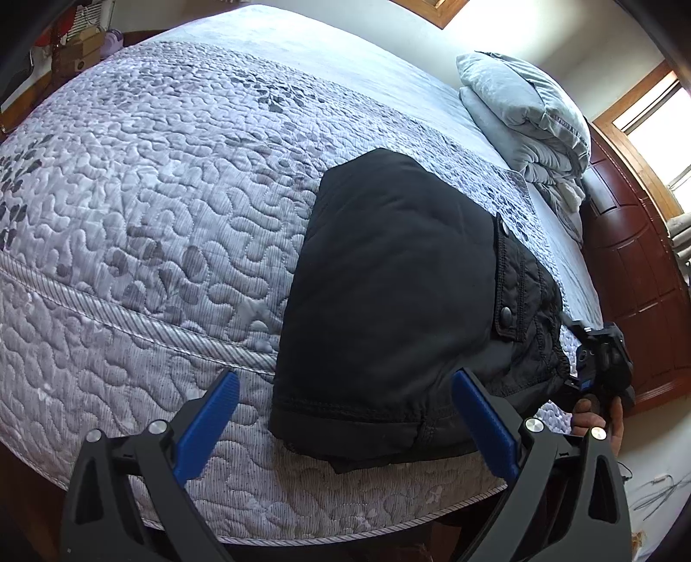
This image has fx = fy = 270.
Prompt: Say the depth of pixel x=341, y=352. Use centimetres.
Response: 14.7 centimetres.

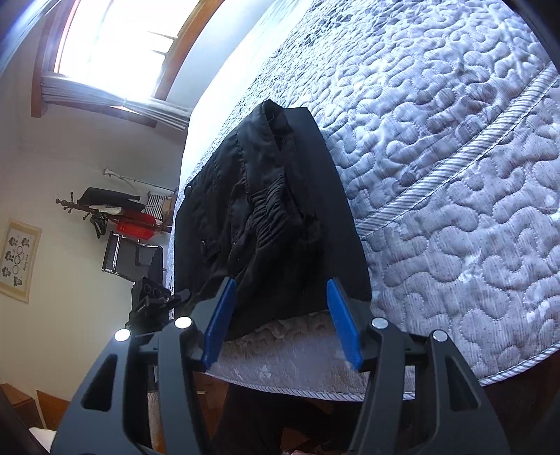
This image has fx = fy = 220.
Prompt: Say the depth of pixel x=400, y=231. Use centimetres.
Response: 16.3 centimetres.

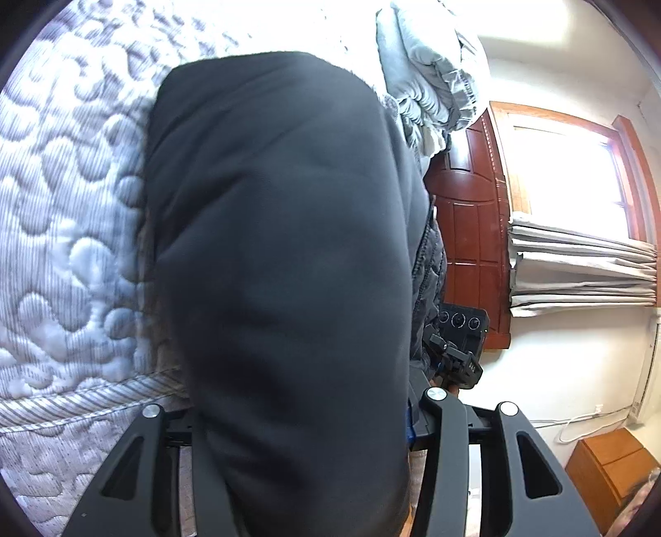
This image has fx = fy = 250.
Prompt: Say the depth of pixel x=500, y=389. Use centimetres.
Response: 118.6 centimetres.

